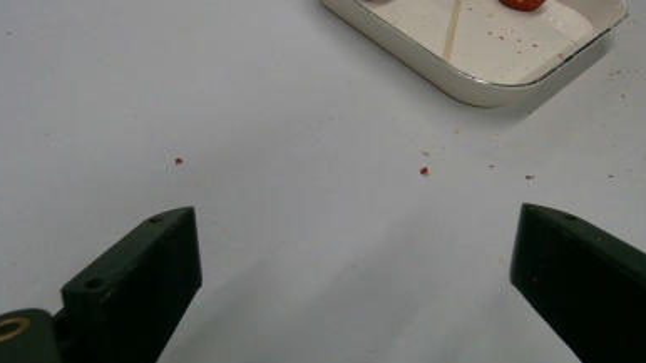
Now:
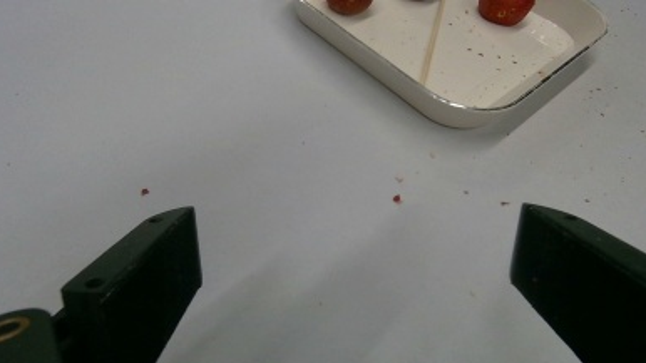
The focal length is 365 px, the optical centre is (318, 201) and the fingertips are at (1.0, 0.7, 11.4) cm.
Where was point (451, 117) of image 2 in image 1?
[475, 95]
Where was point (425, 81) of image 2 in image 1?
[448, 61]
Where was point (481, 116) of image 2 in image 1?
[505, 93]
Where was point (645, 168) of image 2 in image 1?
out of view
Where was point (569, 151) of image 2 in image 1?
[592, 129]
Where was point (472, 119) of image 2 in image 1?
[496, 97]
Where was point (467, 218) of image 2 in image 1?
[493, 190]
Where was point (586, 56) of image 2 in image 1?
[606, 39]
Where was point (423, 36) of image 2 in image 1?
[444, 19]
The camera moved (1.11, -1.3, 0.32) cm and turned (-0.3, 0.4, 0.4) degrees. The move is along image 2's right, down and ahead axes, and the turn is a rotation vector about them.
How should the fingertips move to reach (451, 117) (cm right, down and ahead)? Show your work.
In image 1: (475, 95)
Lens distortion: small
Corrected for the turn = (475, 95) rotated by (0.3, -0.4, -0.4) degrees = (471, 92)
Disparity in y = 92 - 117 = -25 px
Pixels from centre = 92 - 201 = -109 px
Depth = (focal length * move down - pixels from centre * move ahead) / disparity = (365 * (-1.3) - (-109) * 0.32) / (-25) = (-474.5 - (-34.88)) / (-25) = -439.62 / (-25) = 17.6 cm
Right of the camera = (x - centre x) * depth / focal length = (451 - 318) * 17.6 / 365 = 6.4 cm
Down from the camera = (y - centre y) * depth / focal length = (117 - 201) * 17.6 / 365 = -4.1 cm
From the fingertips = (right, down, depth) - fingertips = (6.4, -4.1, 17.6) - (1.0, 0.7, 11.4) = (5.4, -4.8, 6.2) cm
Between the fingers? no
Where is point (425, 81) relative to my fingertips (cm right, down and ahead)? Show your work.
In image 1: (448, 61)
Lens distortion: small
Corrected for the turn = (448, 61) rotated by (0.3, -0.4, -0.4) degrees = (444, 58)
Disparity in y = 58 - 81 = -23 px
Pixels from centre = 58 - 201 = -143 px
Depth = (focal length * move down - pixels from centre * move ahead) / disparity = (365 * (-1.3) - (-143) * 0.32) / (-23) = (-474.5 - (-45.76)) / (-23) = -428.74 / (-23) = 18.6 cm
Right of the camera = (x - centre x) * depth / focal length = (425 - 318) * 18.6 / 365 = 5.5 cm
Down from the camera = (y - centre y) * depth / focal length = (81 - 201) * 18.6 / 365 = -6.1 cm
From the fingertips = (right, down, depth) - fingertips = (5.5, -6.1, 18.6) - (1.0, 0.7, 11.4) = (4.5, -6.8, 7.2) cm
Between the fingers? no
